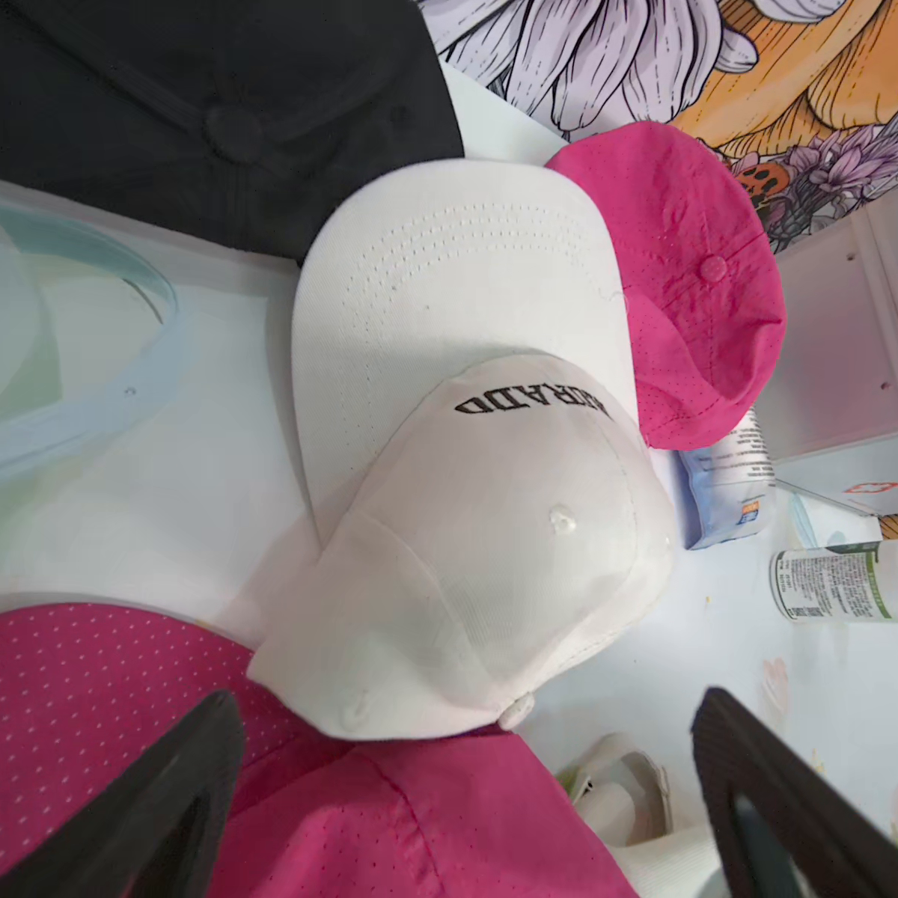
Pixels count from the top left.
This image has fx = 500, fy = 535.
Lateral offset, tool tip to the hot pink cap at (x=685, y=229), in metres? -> About 0.138 m right.
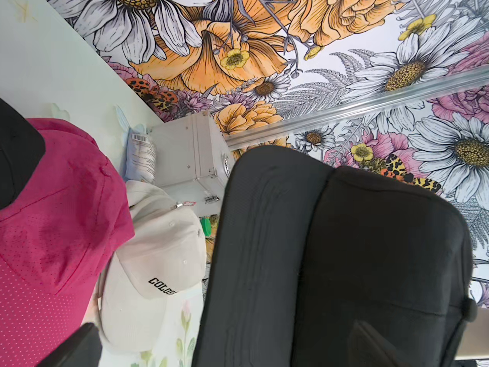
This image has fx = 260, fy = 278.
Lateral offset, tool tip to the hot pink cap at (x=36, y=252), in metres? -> About 0.188 m left.
